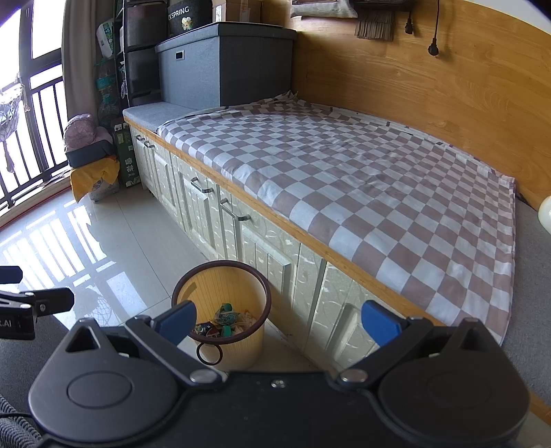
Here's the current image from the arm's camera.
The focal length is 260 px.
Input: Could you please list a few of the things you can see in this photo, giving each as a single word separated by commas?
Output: Bin, cabinets, cloth, floor, railing, curtain
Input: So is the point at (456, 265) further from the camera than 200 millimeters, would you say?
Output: Yes.
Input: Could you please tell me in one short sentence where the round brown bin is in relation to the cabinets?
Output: The round brown bin is on the floor next to the cabinets.
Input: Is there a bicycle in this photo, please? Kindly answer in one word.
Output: No
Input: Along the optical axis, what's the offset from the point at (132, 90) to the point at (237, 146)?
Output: -553 millimeters.
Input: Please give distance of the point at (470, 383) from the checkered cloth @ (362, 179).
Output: 468 millimeters.
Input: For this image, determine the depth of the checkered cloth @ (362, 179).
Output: 472 millimeters.
